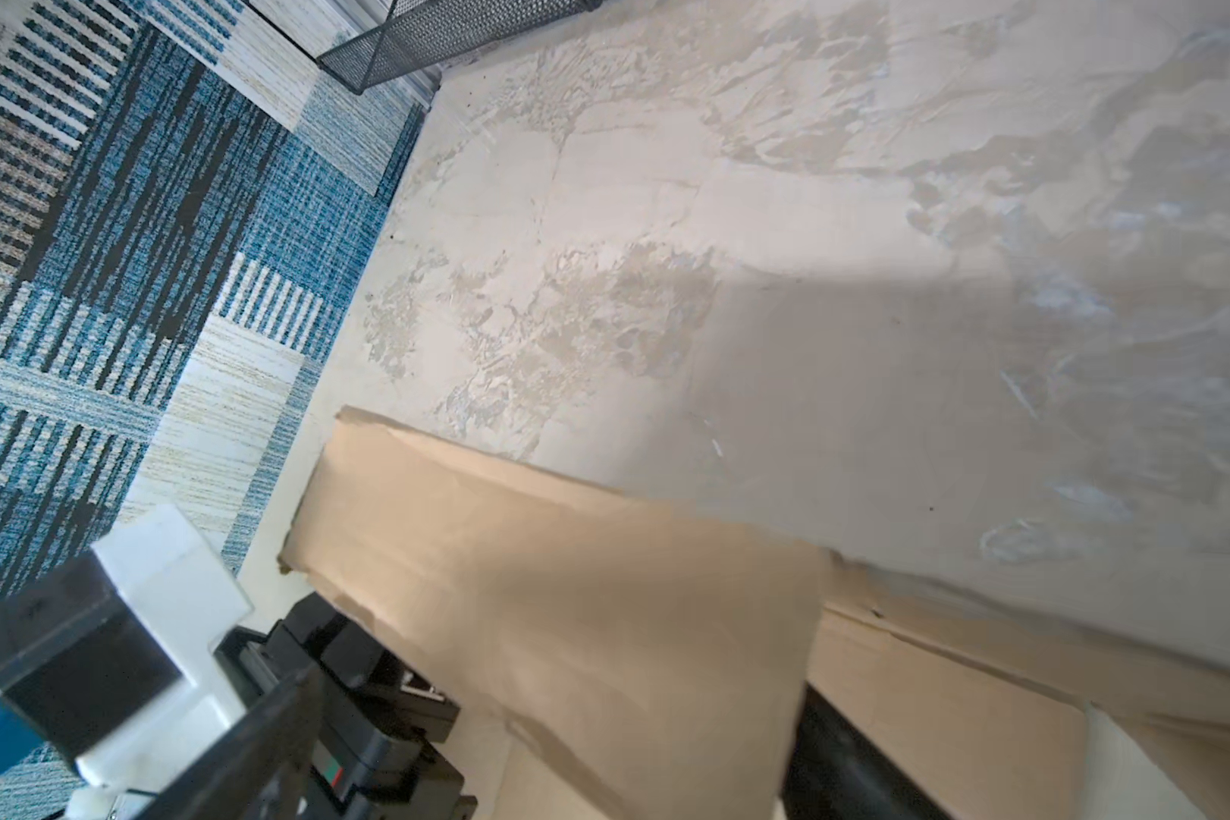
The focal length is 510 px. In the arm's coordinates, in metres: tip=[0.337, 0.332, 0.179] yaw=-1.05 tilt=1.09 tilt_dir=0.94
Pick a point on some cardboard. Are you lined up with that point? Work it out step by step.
Cardboard: at (608, 620)
Where the gripper would land if it went straight down: (543, 705)
Error right in the image ≈ 0.014 m
Error up in the image ≈ 0.013 m
Image right, in the arm's axes = (cos(yaw), sin(yaw)) = (cos(-1.05), sin(-1.05)) = (0.498, -0.867)
Image up, in the arm's axes = (-sin(yaw), cos(yaw)) = (0.867, 0.498)
Move = error right × image right + error up × image up = 0.014 × (0.498, -0.867) + 0.013 × (0.867, 0.498) = (0.018, -0.006) m
Target = tip + move = (0.337, 0.332) + (0.018, -0.006) = (0.355, 0.326) m
Distance to move = √(0.018² + (-0.006)²) = 0.019 m
Lined up (within 0.02 m)? 0.019 < 0.02, so yes
